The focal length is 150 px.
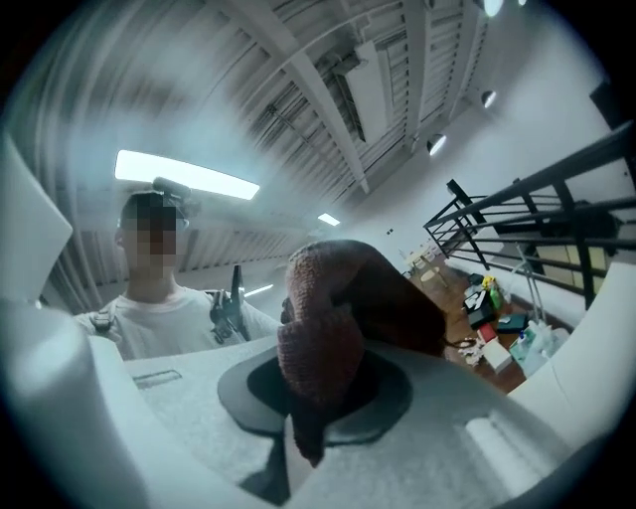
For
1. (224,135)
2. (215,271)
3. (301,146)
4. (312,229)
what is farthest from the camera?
(312,229)

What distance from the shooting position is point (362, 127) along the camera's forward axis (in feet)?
5.82

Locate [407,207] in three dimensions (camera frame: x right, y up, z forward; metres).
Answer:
(2.451, 1.386, 3.763)

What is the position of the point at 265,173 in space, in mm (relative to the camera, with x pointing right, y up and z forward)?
(-775, 1186, 1917)

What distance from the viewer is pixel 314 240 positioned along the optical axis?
525.1cm

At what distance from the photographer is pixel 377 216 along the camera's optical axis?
419.6cm

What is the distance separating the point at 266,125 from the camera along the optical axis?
51.78 inches

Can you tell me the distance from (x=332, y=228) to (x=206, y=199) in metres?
3.70

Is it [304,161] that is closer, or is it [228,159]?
[228,159]

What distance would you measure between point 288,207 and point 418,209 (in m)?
3.45

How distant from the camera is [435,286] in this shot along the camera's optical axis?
2.30 meters

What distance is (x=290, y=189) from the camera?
2569 millimetres

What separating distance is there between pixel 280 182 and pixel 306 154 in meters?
0.60

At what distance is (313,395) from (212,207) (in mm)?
2223

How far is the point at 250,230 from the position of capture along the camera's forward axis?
2248 mm

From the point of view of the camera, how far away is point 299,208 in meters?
3.29

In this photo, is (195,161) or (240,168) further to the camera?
(240,168)
